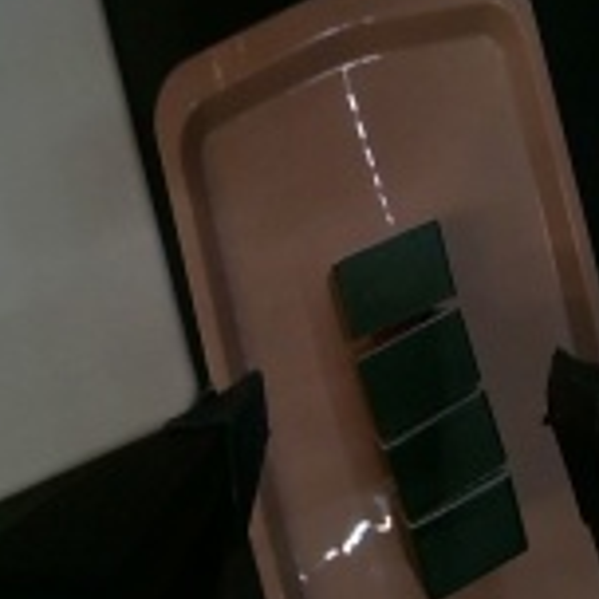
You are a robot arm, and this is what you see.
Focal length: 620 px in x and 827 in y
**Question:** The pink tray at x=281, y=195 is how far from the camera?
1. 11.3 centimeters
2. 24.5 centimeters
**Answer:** 2. 24.5 centimeters

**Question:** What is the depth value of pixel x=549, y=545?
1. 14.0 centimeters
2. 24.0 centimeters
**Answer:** 2. 24.0 centimeters

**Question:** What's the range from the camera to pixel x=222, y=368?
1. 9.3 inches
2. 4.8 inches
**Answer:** 1. 9.3 inches

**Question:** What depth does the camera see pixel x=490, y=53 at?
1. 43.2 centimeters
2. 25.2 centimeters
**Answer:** 2. 25.2 centimeters

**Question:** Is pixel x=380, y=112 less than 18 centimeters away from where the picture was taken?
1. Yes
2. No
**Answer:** 2. No

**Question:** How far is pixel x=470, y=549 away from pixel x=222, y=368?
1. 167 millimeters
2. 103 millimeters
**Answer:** 2. 103 millimeters

